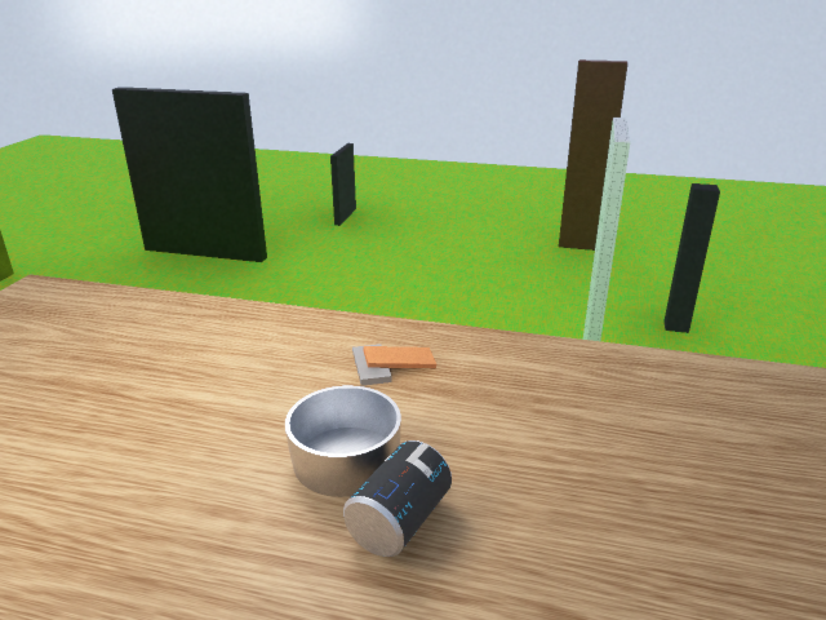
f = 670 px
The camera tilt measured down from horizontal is 28°.
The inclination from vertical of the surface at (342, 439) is 90°.
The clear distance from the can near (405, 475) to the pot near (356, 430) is 0.6 centimeters.
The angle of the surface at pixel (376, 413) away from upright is 3°.
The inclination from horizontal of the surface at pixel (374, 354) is 8°.
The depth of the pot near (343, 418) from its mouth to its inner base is 6.0 centimeters.
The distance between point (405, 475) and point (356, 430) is 18.9 centimeters.
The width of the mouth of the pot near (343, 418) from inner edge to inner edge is 12.7 centimeters.
